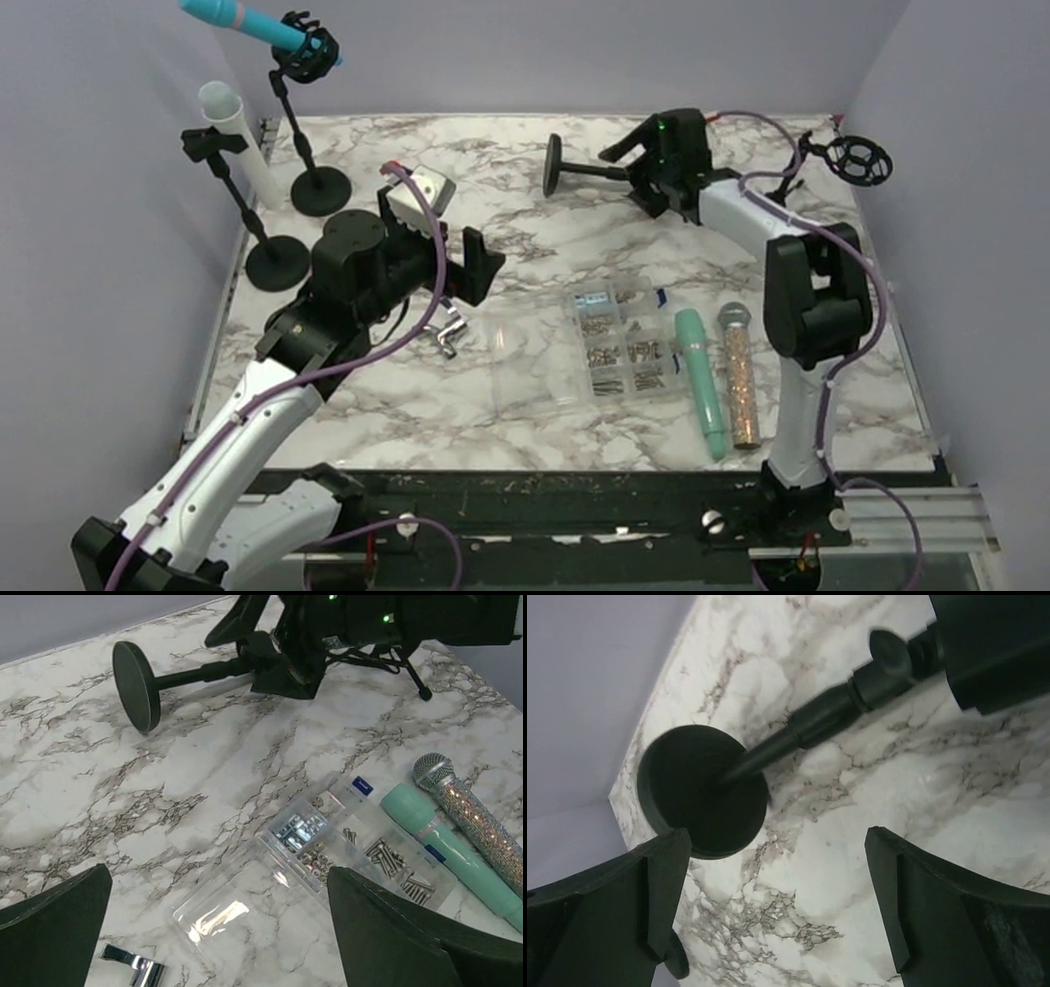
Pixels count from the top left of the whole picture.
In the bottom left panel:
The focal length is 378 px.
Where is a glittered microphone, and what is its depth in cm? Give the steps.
Position in the image: (484, 840)
Edges: (471, 841), (496, 818)
Apparent span = √((496 − 471)² + (841 − 818)²) = 34 px
Real span ≈ 4.1 cm
Distance = focal length × real span ÷ apparent span = 378 × 4.1 ÷ 34 = 45.6 cm
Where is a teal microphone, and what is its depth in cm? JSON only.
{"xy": [451, 854], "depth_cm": 45.4}
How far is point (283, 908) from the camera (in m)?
0.43
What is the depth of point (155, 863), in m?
0.43
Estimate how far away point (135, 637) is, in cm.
59.4
